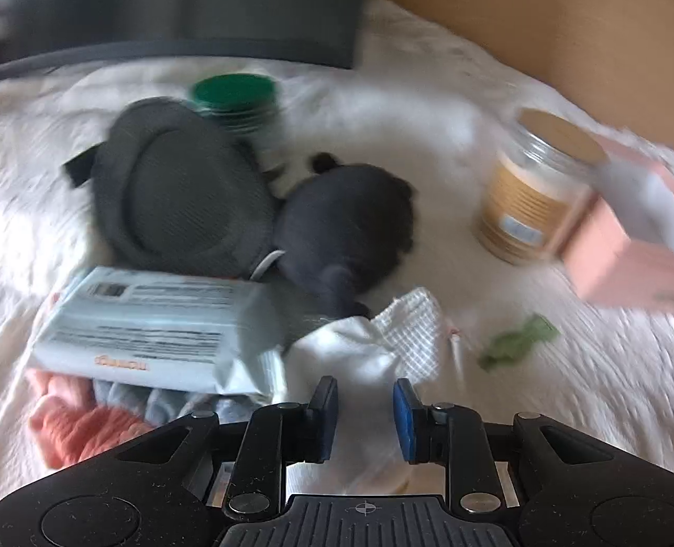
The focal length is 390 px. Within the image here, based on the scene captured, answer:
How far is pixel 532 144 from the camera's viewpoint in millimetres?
223

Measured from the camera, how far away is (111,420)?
5.35 inches

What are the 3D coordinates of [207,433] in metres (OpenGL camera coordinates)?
(-0.030, -0.036, -0.080)

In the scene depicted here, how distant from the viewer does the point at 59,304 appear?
167mm

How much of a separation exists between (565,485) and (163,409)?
0.490ft

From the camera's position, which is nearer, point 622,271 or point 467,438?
point 467,438

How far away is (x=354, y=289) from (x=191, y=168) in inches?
4.63

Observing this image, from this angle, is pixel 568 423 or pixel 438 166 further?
pixel 438 166

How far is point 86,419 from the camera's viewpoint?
13.2 centimetres

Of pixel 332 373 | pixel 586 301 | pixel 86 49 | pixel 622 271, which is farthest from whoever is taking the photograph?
pixel 86 49

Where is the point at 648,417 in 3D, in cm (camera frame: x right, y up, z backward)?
(21.3, -9.7, -19.2)

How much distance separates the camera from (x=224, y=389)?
0.488ft

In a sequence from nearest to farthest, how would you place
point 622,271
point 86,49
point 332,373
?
1. point 332,373
2. point 622,271
3. point 86,49

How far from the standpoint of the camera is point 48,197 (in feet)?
0.730

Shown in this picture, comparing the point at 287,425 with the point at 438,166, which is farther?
the point at 438,166

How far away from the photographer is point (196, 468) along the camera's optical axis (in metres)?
0.068

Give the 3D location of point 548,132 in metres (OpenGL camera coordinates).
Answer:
(0.141, 0.098, -0.225)

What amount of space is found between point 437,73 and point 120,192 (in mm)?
310

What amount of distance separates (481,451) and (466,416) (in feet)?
0.056

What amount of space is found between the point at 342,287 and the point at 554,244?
0.593 ft

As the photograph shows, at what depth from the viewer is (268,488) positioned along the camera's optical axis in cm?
6.3

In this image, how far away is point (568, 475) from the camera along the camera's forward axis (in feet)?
0.191

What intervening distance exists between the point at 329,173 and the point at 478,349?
13.5cm
